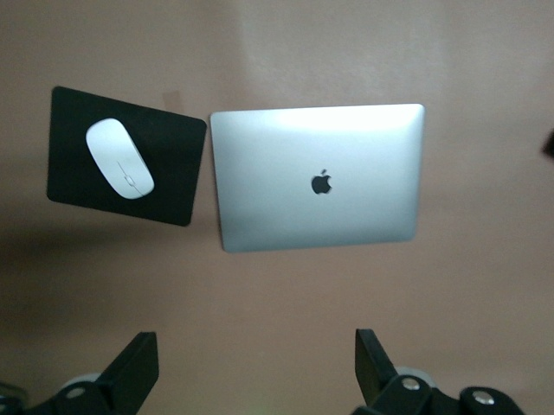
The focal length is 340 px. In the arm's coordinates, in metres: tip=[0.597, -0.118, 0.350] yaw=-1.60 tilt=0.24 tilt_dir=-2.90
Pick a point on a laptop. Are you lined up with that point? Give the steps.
Laptop: pixel (310, 177)
Spot straight below the gripper: (256, 181)
Gap right in the image ≈ 0.079 m
Gap up in the image ≈ 0.002 m
Image right, in the arm's axes = (cos(yaw), sin(yaw)) = (cos(-1.60), sin(-1.60)) = (-0.029, -1.000)
Image up, in the arm's axes = (-sin(yaw), cos(yaw)) = (1.000, -0.029)
Move = gap right × image right + gap up × image up = 0.079 × (-0.029, -1.000) + 0.002 × (1.000, -0.029) = (0.000, -0.079) m
Target = tip + move = (0.597, -0.118) + (0.000, -0.079) = (0.597, -0.197) m
Distance to move = √(0.000² + (-0.079)²) = 0.079 m
Lined up (within 0.02 m)? 0.079 ≥ 0.02, so no
